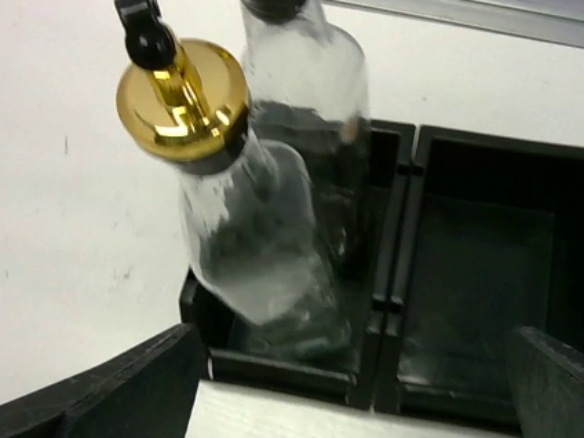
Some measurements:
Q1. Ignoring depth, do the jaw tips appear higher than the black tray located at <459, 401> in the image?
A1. yes

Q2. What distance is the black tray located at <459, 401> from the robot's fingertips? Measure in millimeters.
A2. 199

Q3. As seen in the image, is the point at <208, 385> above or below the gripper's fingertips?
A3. below

